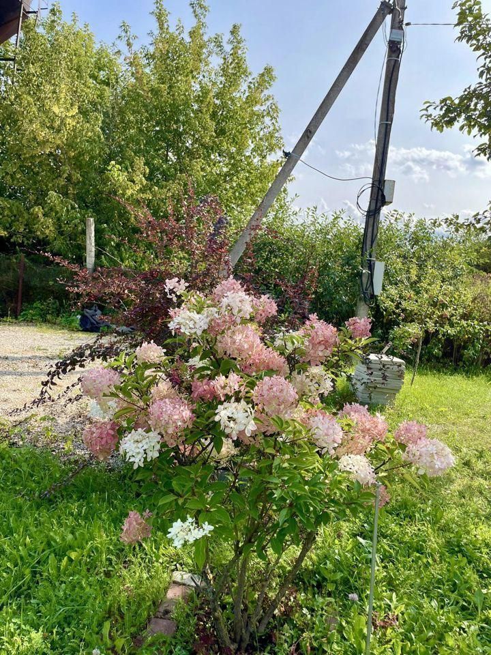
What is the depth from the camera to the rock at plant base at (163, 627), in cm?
168.8
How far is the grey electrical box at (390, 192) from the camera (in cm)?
475.4
